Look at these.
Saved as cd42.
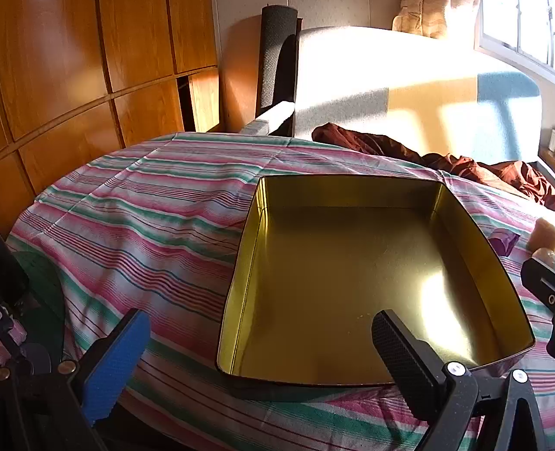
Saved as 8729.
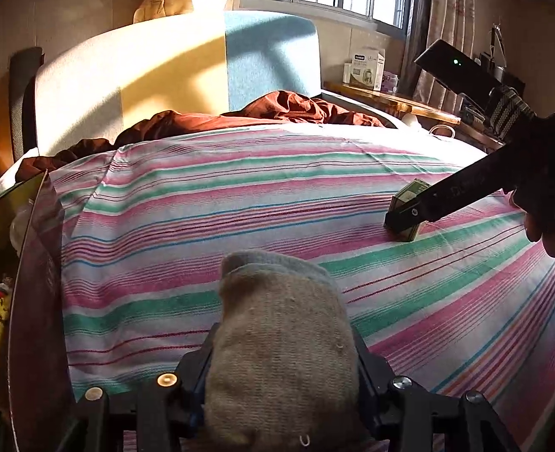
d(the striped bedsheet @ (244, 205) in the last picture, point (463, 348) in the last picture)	0.196 metres
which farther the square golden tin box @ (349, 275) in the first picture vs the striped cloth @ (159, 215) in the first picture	the striped cloth
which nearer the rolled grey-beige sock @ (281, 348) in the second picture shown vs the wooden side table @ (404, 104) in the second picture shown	the rolled grey-beige sock
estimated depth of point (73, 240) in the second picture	0.166 metres
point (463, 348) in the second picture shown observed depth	0.110 metres
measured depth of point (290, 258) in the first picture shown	0.307 metres
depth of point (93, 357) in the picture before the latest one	0.063 metres
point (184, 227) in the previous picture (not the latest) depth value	0.361 metres
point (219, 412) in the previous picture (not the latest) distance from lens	0.169 metres
